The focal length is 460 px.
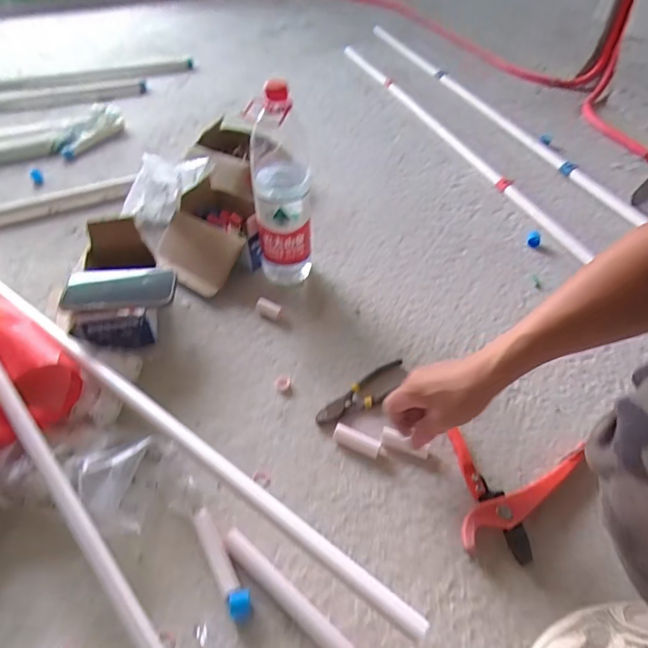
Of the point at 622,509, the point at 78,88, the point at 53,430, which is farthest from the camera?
the point at 78,88

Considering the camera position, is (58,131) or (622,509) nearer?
(622,509)

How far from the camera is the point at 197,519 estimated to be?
1.769ft

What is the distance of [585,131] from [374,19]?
1282 mm

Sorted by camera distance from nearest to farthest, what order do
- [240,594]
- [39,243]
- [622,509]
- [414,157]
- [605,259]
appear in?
[622,509], [605,259], [240,594], [39,243], [414,157]

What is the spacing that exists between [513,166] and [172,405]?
3.066 feet

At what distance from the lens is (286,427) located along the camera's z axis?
2.066 feet

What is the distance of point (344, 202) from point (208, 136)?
40.8 centimetres

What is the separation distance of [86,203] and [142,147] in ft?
0.797

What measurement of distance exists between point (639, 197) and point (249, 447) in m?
0.943

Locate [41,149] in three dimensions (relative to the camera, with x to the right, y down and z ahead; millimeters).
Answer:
(-715, -442, 1168)

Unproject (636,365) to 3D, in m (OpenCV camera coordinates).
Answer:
(0.467, 0.062, 0.689)

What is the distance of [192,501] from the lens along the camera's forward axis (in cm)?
55.8

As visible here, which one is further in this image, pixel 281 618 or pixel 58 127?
pixel 58 127

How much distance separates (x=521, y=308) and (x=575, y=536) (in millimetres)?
369

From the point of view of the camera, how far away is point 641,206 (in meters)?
0.969

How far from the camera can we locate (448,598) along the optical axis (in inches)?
19.24

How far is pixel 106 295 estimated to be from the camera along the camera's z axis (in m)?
0.704

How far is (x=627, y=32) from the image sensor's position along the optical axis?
123.5cm

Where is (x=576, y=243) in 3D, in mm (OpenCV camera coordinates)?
(486, -155, 891)

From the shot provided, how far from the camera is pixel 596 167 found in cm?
108.1

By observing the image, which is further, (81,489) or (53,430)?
(53,430)

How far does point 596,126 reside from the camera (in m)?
1.223
